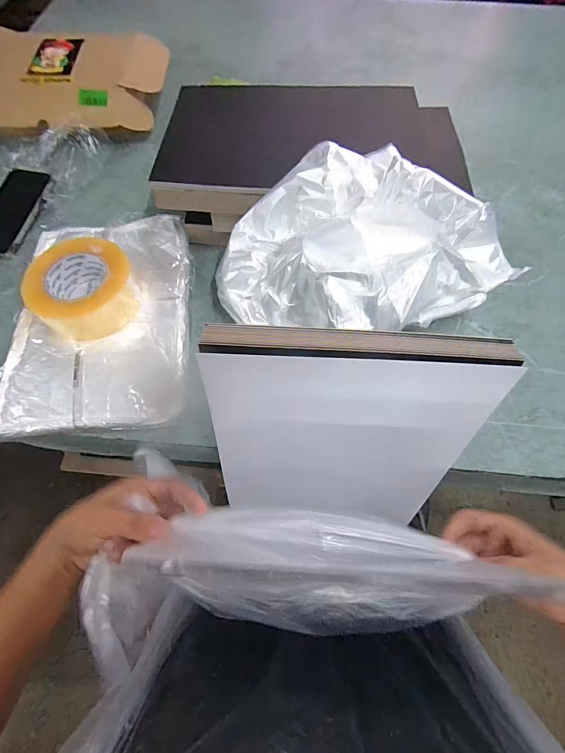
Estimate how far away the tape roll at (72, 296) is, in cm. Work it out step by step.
Opposite edges: (20, 290), (135, 290)
True size ≈ 15.0 cm
Size in the image = 135 − 20 = 115 px
Focal length ≈ 340 px
Distance from the camera = focal length × true size ÷ size in the image = 340 × 15.0 ÷ 115 = 44.3 cm
